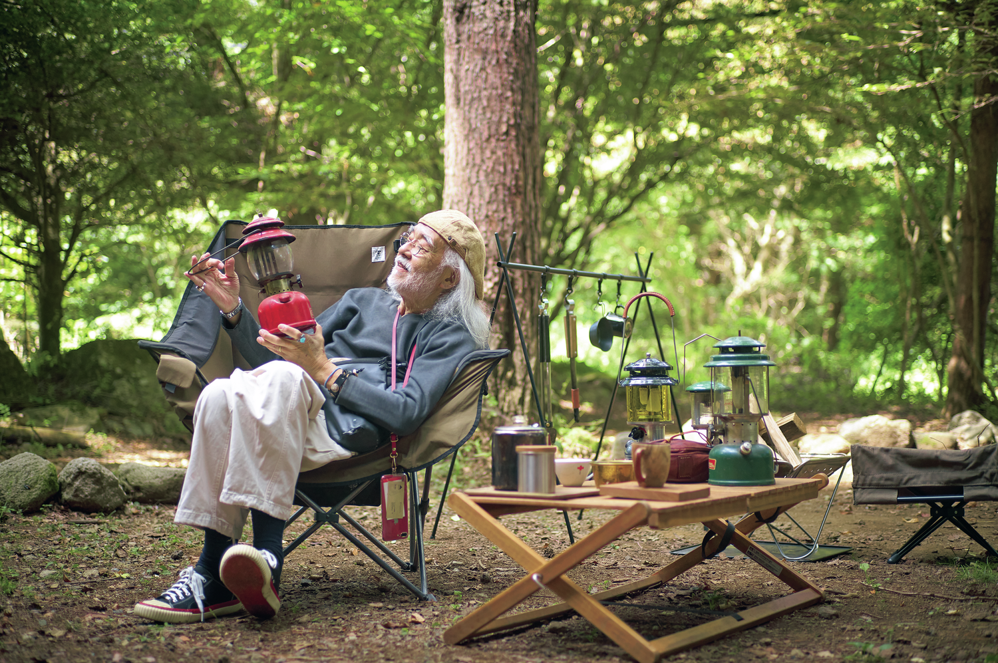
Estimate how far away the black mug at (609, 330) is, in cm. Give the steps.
Edge pixels: (591, 343), (631, 318)
Actual span: about 17.7 cm
Span in pixels = sqrt((631 - 591)^2 + (343 - 318)^2) = 47 px
Focal length: about 750 px
Depth = focal length * actual span / span in pixels = 750 * 17.7 / 47 = 282.4 cm
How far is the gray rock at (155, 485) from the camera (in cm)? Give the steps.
Edge pixels: (115, 473), (183, 481)
Actual span: about 33.6 cm
Span in pixels = sqrt((183 - 115)^2 + (481 - 473)^2) = 68 px
Depth = focal length * actual span / span in pixels = 750 * 33.6 / 68 = 370.6 cm
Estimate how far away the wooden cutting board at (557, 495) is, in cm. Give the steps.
Edge pixels: (465, 492), (599, 492)
Actual span: about 31.3 cm
Span in pixels = 599 - 465 = 134 px
Depth = focal length * actual span / span in pixels = 750 * 31.3 / 134 = 175.2 cm
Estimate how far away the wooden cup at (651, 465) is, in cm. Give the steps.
Edge pixels: (652, 442), (651, 487)
Actual span: about 10.1 cm
Span in pixels = sqrt((652 - 651)^2 + (487 - 442)^2) = 45 px
Depth = focal length * actual span / span in pixels = 750 * 10.1 / 45 = 168.3 cm
